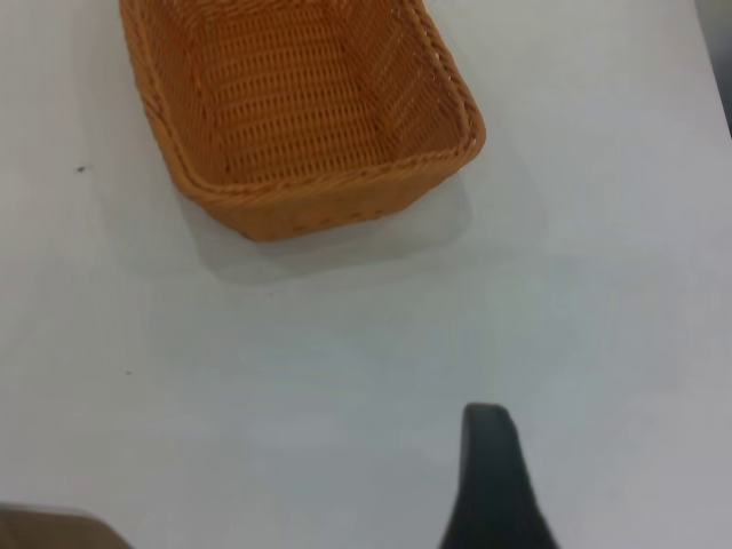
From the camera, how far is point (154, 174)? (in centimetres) about 51.8 centimetres
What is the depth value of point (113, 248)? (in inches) about 19.1 inches
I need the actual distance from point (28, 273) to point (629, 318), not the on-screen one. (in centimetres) about 41.1 centimetres
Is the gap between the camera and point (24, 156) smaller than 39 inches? yes
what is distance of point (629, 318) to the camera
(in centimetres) about 48.7 centimetres
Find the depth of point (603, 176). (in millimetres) about 550 millimetres
